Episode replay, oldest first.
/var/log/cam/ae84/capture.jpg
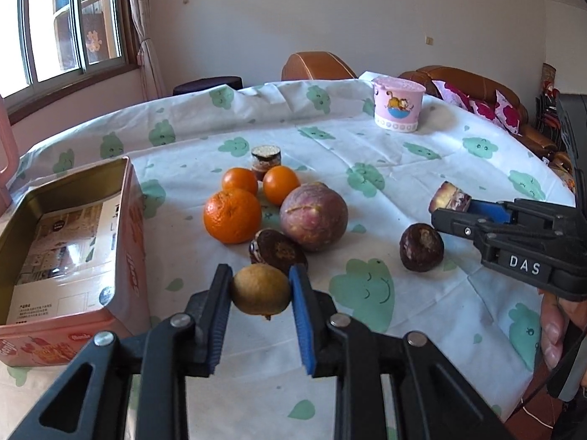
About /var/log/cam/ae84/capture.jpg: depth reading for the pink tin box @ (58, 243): 8.1 in.
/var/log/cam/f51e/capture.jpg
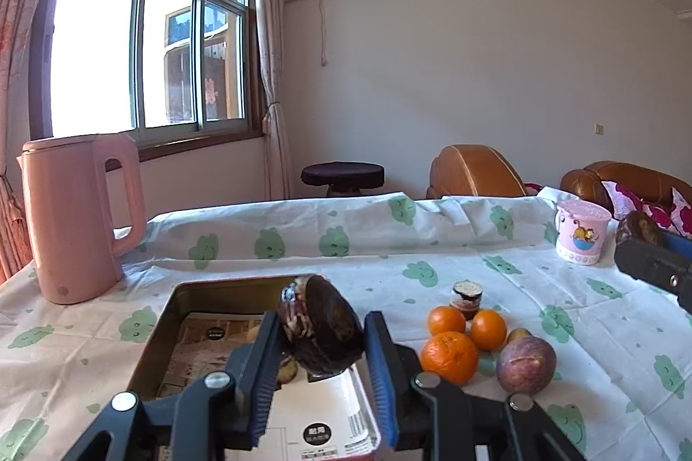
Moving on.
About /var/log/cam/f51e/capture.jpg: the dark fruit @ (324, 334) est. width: 1.5 in.
